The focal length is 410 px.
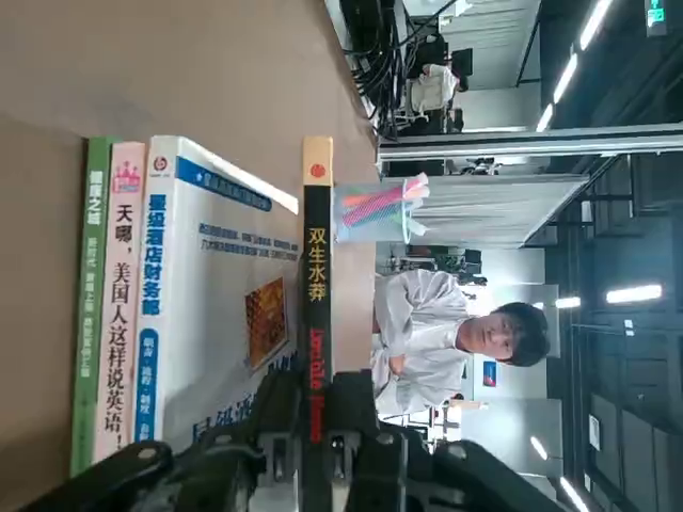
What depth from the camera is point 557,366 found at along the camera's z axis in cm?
611.3

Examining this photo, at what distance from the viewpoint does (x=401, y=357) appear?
1307 millimetres

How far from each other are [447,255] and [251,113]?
21.871 ft

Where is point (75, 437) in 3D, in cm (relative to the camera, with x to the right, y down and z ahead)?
(-11.2, 7.4, 16.9)

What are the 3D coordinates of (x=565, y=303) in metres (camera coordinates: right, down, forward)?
(3.256, 0.638, 6.067)

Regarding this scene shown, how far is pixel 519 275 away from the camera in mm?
6442

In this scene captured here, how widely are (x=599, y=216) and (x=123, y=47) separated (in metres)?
6.194

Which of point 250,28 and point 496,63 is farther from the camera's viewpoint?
point 496,63

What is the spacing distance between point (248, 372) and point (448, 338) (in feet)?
4.014

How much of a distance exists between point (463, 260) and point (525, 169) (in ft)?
5.753

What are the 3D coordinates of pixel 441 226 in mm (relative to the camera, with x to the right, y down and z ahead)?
(1478, -518, 6331)

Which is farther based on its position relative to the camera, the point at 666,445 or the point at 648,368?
the point at 648,368

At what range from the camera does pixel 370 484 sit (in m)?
0.084

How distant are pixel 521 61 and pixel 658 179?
2.788m

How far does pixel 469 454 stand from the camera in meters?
0.096

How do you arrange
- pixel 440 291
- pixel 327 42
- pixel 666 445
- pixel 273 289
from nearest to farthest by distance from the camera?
pixel 273 289, pixel 327 42, pixel 440 291, pixel 666 445

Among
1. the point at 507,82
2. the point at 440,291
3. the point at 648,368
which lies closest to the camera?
the point at 440,291

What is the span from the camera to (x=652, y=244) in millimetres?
4186

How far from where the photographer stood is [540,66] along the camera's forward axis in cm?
563.3

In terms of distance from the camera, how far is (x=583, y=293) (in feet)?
18.412

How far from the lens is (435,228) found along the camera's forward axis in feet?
21.197

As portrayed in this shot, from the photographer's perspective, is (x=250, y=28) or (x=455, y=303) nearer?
(x=250, y=28)

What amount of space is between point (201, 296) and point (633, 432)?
574.4 cm
